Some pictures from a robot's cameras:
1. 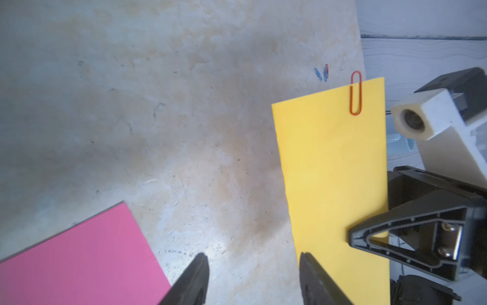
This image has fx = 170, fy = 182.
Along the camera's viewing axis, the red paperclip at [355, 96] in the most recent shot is 0.116 m out.
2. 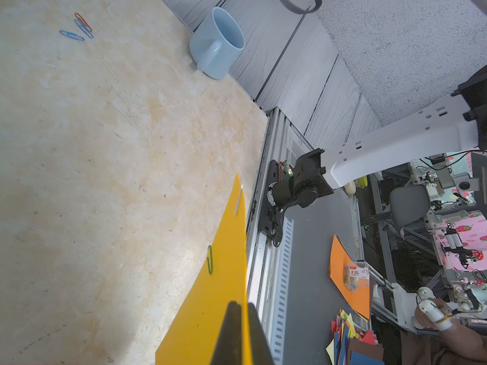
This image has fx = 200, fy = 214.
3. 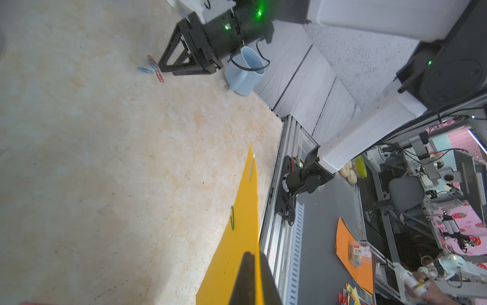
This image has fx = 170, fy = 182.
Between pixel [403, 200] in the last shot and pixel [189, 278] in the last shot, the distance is 1.926 m.
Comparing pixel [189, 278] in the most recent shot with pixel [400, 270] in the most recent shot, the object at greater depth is pixel [400, 270] in the most recent shot.
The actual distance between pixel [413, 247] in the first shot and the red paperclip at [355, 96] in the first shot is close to 0.129 m.
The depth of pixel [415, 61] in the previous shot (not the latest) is 0.551 m.
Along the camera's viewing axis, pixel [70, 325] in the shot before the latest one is 0.194 m out.
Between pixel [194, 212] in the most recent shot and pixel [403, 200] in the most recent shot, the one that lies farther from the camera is pixel [403, 200] in the most recent shot.
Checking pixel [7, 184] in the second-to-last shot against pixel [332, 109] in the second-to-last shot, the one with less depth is pixel [7, 184] in the second-to-last shot.
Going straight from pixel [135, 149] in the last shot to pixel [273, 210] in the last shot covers 0.331 m.
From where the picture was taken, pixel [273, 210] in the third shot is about 0.446 m away.
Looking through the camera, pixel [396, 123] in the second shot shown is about 0.333 m away.
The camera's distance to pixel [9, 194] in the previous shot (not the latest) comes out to 0.196 m.
